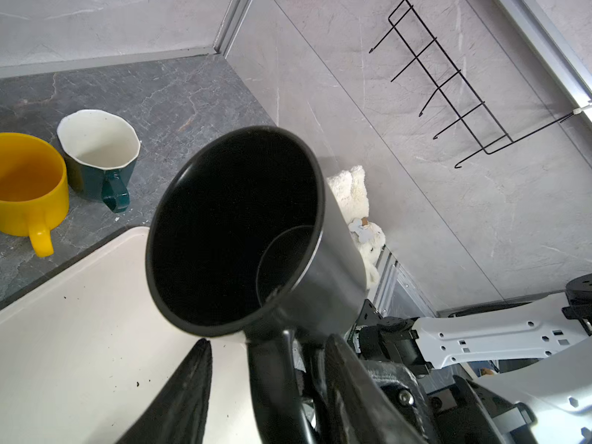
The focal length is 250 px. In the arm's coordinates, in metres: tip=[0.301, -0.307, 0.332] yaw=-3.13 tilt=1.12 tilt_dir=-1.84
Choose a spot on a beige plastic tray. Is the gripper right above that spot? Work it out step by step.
Beige plastic tray: at (38, 376)
Spot straight below the gripper: (267, 354)
Offset right in the image: about -0.107 m
Offset up in the image: about -0.001 m
Image right, in the arm's axes = (cos(yaw), sin(yaw)) = (cos(-3.13), sin(-3.13)) = (-1.000, -0.012)
Image up, in the arm's axes = (-sin(yaw), cos(yaw)) = (0.012, -1.000)
Move = offset right * image right + offset up * image up = -0.107 * (-1.000, -0.012) + (-0.001) * (0.012, -1.000) = (0.107, 0.002) m
Target = tip + move = (0.301, -0.307) + (0.107, 0.002) = (0.408, -0.305) m
Distance to move = sqrt(0.107^2 + 0.002^2) = 0.107 m
Lined up (within 0.02 m)? 0.107 >= 0.02, so no
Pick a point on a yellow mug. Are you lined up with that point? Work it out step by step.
Yellow mug: at (11, 167)
Spot straight below the gripper: (267, 354)
Offset right in the image: about -0.203 m
Offset up in the image: about 0.194 m
Image right, in the arm's axes = (cos(yaw), sin(yaw)) = (cos(-3.13), sin(-3.13)) = (-1.000, -0.012)
Image up, in the arm's axes = (-sin(yaw), cos(yaw)) = (0.012, -1.000)
Move = offset right * image right + offset up * image up = -0.203 * (-1.000, -0.012) + 0.194 * (0.012, -1.000) = (0.205, -0.192) m
Target = tip + move = (0.301, -0.307) + (0.205, -0.192) = (0.506, -0.499) m
Distance to move = sqrt(0.205^2 + (-0.192)^2) = 0.281 m
Lined up (within 0.02 m)? 0.281 >= 0.02, so no
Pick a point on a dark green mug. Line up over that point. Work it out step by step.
Dark green mug: at (100, 141)
Spot straight below the gripper: (267, 354)
Offset right in the image: about -0.132 m
Offset up in the image: about 0.260 m
Image right, in the arm's axes = (cos(yaw), sin(yaw)) = (cos(-3.13), sin(-3.13)) = (-1.000, -0.012)
Image up, in the arm's axes = (-sin(yaw), cos(yaw)) = (0.012, -1.000)
Move = offset right * image right + offset up * image up = -0.132 * (-1.000, -0.012) + 0.260 * (0.012, -1.000) = (0.135, -0.258) m
Target = tip + move = (0.301, -0.307) + (0.135, -0.258) = (0.436, -0.565) m
Distance to move = sqrt(0.135^2 + (-0.258)^2) = 0.291 m
Lined up already (within 0.02 m)? 0.291 >= 0.02, so no
